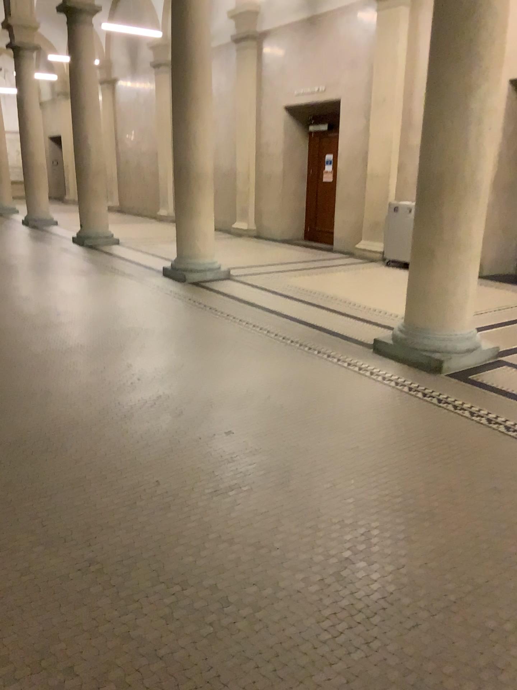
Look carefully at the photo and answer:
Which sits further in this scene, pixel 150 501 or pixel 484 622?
pixel 150 501

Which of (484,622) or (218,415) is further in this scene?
(218,415)

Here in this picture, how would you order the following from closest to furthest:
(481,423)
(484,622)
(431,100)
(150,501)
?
(484,622) < (150,501) < (481,423) < (431,100)

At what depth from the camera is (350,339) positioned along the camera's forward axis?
4992 mm

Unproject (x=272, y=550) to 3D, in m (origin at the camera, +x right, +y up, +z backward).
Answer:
(0.06, -0.85, -2.30)

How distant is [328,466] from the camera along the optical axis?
295 centimetres

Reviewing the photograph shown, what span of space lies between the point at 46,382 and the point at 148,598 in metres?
2.29

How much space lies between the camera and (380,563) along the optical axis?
7.34 feet

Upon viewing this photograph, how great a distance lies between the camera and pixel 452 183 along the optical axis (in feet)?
13.9

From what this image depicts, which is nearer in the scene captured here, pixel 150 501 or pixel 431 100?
pixel 150 501

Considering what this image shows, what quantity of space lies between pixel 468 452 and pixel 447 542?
85 cm

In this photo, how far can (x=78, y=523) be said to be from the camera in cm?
244

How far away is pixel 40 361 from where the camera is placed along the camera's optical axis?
4.35m

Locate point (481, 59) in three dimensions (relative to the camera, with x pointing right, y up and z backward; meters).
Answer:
(1.57, 1.94, -3.98)

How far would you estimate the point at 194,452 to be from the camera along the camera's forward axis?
305cm

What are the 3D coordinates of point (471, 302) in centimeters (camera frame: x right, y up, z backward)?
(170, 28, -454)

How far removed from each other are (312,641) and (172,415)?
1852 millimetres

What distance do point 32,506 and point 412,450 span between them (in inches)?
76.5

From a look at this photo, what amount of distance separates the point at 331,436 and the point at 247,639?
5.07 feet

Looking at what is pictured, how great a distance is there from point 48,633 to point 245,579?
2.27 feet

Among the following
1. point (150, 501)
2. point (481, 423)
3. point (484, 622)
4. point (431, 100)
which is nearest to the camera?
point (484, 622)

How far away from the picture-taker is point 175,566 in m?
2.19

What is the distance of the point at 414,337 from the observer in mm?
4496
